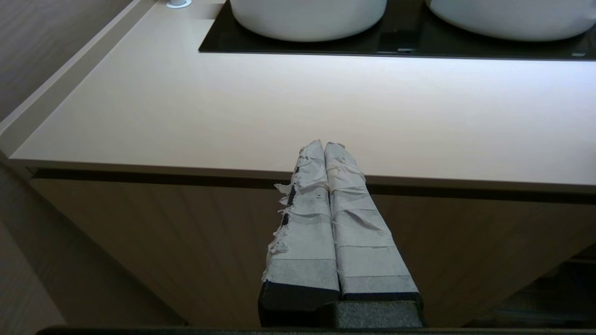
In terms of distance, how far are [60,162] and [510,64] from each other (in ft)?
2.250

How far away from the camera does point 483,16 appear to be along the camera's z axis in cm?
52.3

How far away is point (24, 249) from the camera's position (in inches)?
17.78

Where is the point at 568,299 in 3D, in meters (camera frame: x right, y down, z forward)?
(0.791, 0.381, 0.865)

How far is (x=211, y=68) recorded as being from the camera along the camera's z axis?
49.8cm

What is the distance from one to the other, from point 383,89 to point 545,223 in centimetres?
29.0

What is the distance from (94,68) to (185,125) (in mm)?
234

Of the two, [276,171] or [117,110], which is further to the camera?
[117,110]

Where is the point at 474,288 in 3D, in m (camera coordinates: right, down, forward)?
(0.348, 0.236, 0.587)

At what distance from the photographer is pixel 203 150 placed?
0.376 m

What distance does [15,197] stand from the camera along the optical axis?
0.433 m

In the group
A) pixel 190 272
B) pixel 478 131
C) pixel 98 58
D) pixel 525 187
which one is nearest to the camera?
pixel 525 187

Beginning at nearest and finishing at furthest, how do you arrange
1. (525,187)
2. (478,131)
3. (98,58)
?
(525,187) → (478,131) → (98,58)

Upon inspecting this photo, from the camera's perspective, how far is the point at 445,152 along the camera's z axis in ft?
1.231

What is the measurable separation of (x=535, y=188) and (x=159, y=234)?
52.8 cm

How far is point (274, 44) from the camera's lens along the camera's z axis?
1.789 feet

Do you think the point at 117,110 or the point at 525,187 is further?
the point at 117,110

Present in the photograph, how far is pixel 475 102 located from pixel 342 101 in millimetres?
195

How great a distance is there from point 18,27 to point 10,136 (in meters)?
0.178

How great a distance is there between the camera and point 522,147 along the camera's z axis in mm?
380

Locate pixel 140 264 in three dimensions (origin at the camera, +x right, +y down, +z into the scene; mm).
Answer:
(-314, 191, 595)

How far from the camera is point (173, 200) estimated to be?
405 mm

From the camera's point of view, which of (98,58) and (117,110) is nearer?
(117,110)
